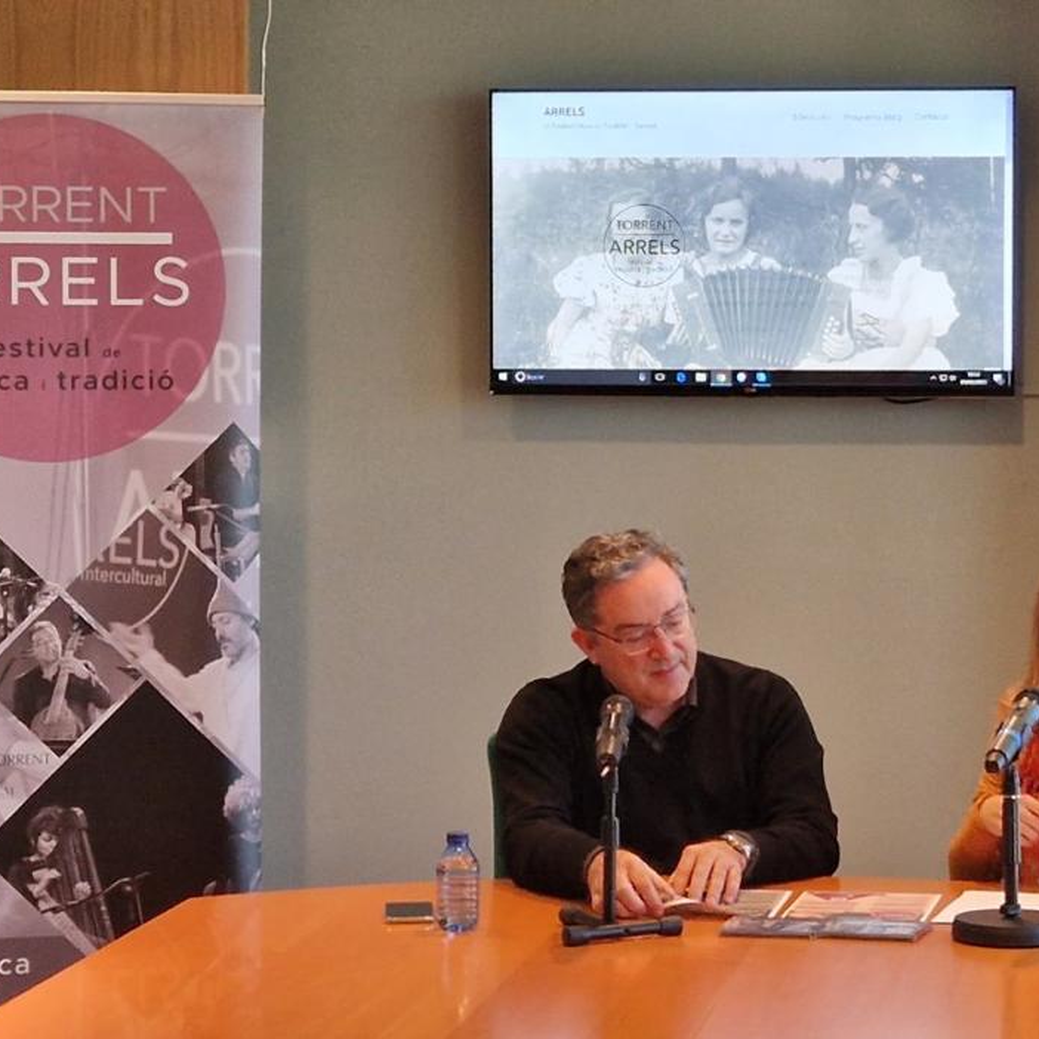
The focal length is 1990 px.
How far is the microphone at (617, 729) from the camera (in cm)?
284.6
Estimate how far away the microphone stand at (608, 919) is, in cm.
280.7
